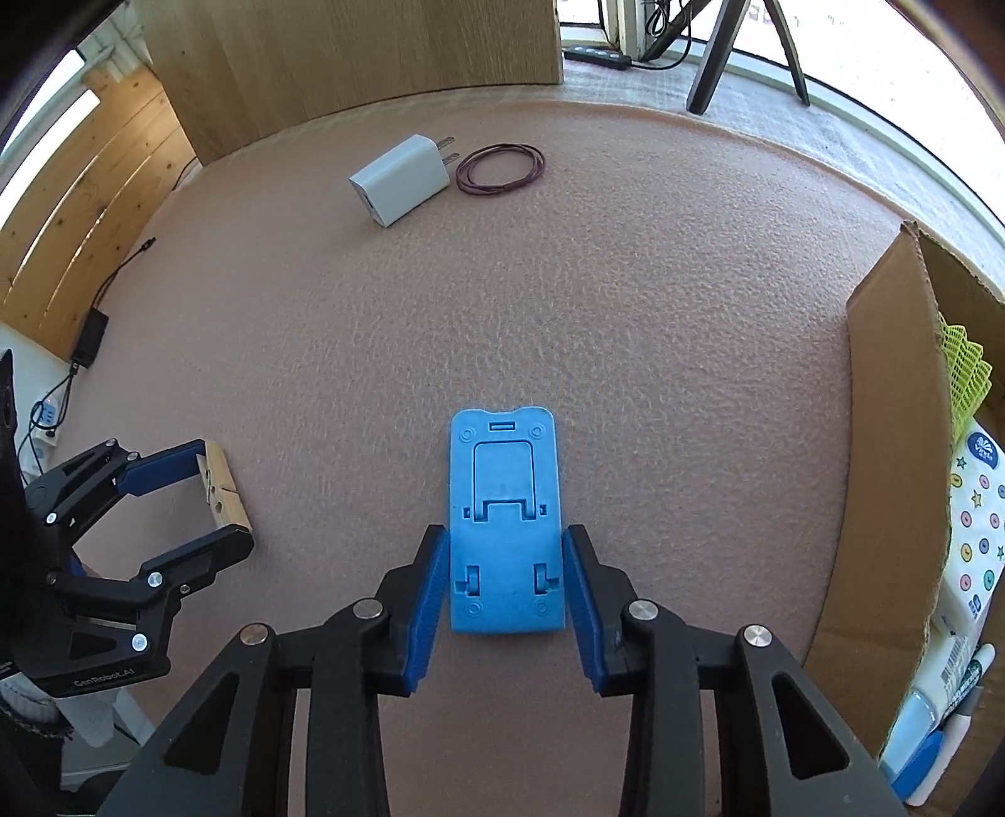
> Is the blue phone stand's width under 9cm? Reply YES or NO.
YES
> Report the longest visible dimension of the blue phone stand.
~8cm
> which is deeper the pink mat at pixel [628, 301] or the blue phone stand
The pink mat
